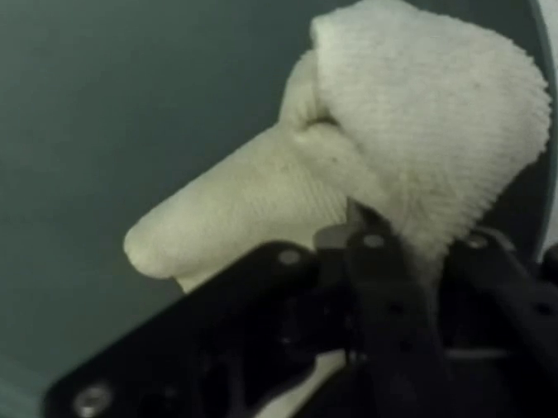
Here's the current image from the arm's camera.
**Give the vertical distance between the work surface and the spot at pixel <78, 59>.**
Its height is 0mm.

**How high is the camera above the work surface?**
It's 208mm up.

